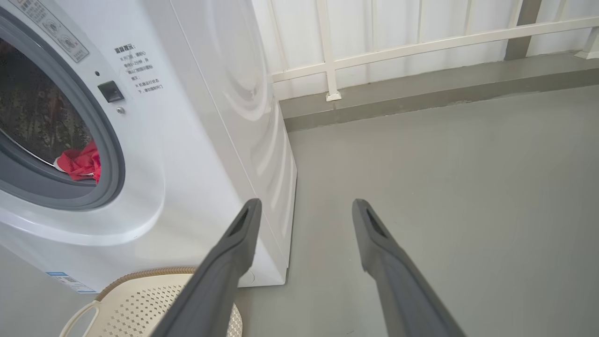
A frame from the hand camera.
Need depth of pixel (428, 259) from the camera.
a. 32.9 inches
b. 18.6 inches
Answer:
b. 18.6 inches
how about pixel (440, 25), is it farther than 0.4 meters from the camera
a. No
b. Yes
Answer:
b. Yes
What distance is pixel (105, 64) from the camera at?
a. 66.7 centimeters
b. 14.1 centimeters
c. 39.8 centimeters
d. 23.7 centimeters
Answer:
d. 23.7 centimeters
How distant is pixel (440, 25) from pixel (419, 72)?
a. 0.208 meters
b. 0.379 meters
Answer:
a. 0.208 meters
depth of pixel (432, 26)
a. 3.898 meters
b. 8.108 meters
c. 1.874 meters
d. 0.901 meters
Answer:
d. 0.901 meters
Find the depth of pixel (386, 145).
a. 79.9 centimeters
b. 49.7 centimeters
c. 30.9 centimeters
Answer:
a. 79.9 centimeters
